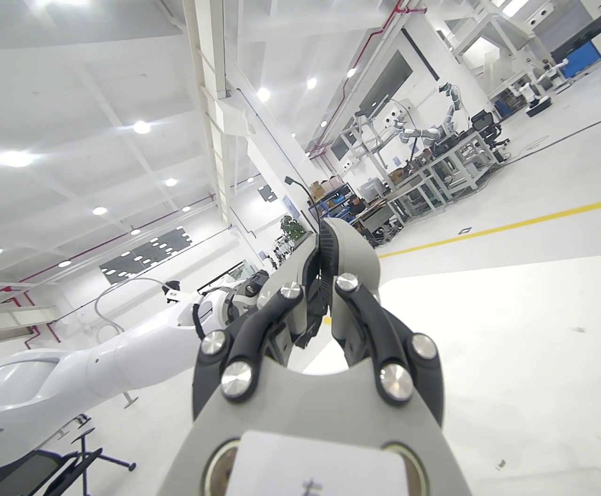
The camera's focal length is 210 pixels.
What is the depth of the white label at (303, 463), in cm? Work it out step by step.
Real span ≈ 3.6 cm
Edge pixels: (234, 463), (404, 463)
Apparent span = 404 - 234 = 170 px
Distance from the camera = focal length * real span / apparent span = 210 * 3.6 / 170 = 4.4 cm
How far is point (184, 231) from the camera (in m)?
5.760
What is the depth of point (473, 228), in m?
2.372
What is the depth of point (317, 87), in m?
4.714
